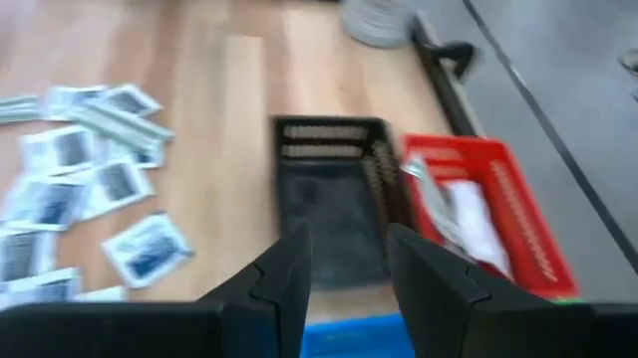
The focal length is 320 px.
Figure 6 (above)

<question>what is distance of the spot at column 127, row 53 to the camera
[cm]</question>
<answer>37.2</answer>
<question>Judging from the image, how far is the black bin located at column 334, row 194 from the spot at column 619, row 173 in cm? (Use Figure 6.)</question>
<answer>207.3</answer>
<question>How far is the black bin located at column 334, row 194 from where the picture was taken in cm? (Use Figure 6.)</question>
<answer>32.0</answer>
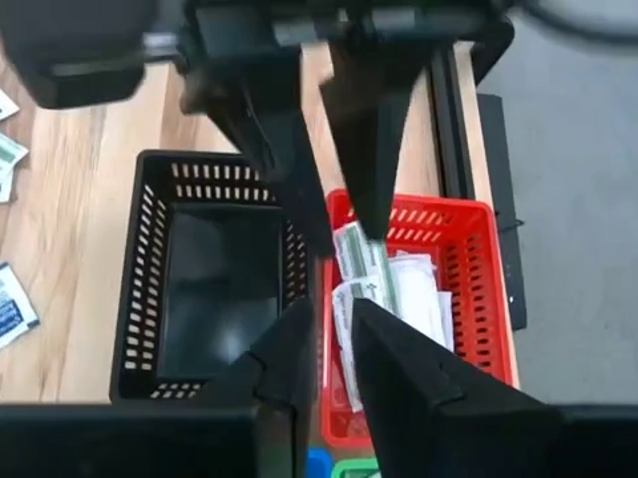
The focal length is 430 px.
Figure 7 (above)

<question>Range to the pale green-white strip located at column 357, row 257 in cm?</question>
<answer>28.0</answer>
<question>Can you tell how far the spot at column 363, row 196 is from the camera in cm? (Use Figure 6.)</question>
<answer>32.5</answer>
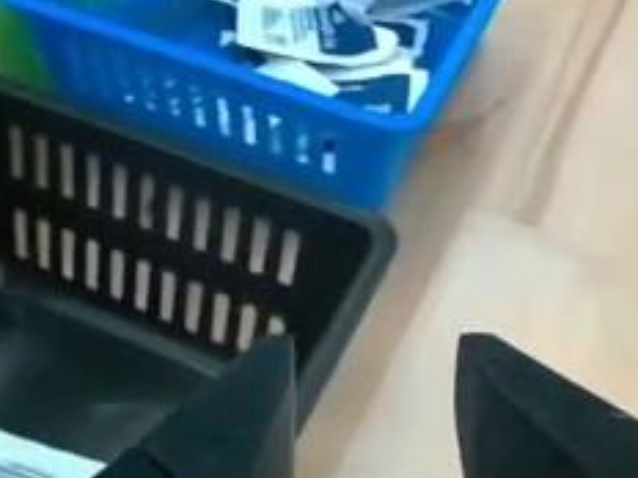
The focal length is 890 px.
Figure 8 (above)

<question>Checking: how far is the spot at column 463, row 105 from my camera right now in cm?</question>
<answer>29.1</answer>
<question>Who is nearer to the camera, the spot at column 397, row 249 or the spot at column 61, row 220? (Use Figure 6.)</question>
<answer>spot at column 397, row 249</answer>
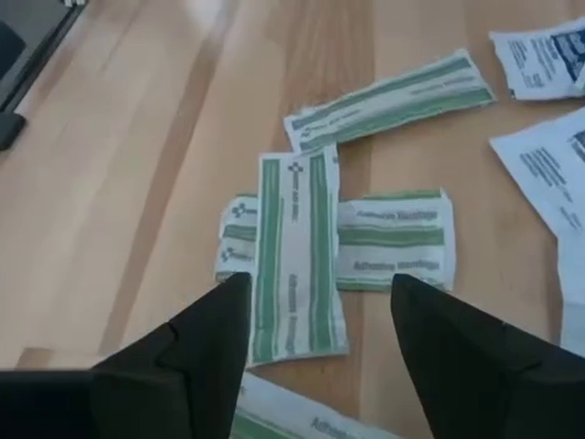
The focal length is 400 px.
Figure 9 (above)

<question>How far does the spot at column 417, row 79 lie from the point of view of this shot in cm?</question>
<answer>18.0</answer>
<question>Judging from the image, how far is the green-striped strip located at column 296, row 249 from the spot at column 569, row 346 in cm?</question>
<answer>8.8</answer>
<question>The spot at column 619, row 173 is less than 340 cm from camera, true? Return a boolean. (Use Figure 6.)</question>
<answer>True</answer>
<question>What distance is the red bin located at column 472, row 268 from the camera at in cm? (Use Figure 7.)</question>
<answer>30.2</answer>
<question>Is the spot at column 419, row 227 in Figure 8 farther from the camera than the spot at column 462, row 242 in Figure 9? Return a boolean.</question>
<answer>True</answer>
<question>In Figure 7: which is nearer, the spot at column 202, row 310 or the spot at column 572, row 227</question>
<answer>spot at column 202, row 310</answer>
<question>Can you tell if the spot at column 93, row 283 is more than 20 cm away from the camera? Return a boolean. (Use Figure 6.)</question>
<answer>True</answer>
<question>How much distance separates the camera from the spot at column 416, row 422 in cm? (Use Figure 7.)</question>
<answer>6.6</answer>
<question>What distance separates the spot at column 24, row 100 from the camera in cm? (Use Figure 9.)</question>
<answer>26.3</answer>
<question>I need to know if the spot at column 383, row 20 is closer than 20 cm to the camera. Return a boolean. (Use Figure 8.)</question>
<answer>False</answer>
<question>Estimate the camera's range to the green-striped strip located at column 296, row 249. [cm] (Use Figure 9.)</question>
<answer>14.9</answer>
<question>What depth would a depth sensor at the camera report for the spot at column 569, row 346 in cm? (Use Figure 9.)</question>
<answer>11.2</answer>
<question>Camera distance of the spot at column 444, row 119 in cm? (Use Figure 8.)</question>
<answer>28.6</answer>
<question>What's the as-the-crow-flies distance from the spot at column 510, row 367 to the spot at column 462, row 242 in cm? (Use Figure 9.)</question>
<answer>8.2</answer>
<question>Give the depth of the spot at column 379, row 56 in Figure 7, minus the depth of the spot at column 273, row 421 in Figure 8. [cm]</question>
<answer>6.9</answer>
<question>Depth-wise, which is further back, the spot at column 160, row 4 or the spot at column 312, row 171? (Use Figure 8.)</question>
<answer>spot at column 160, row 4</answer>
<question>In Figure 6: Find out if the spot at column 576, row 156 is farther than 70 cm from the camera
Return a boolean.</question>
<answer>True</answer>
